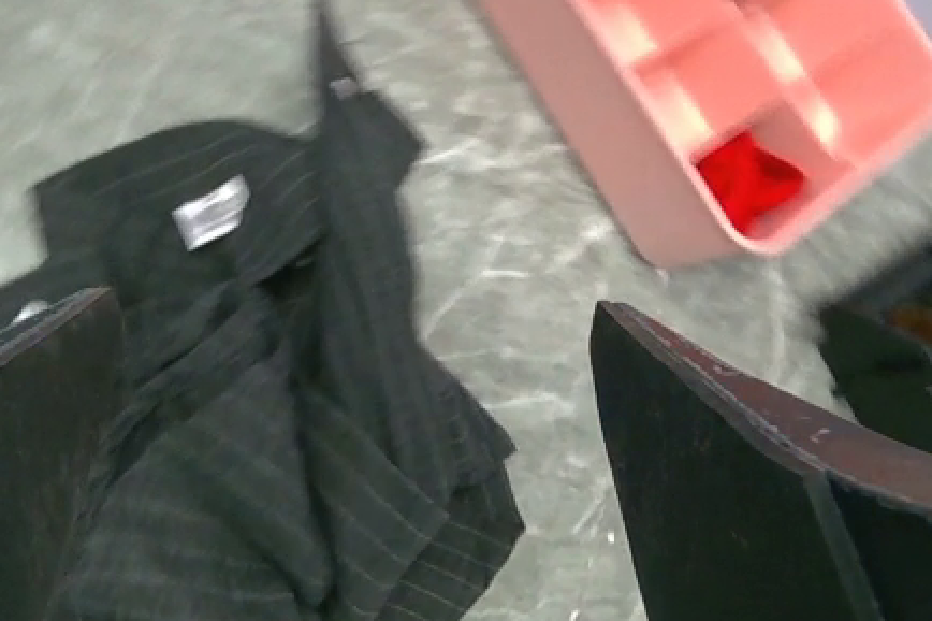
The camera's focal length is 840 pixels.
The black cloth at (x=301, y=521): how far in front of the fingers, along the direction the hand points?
~0.9 in.
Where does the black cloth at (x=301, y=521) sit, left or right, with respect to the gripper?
Left.
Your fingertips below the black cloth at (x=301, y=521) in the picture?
No.
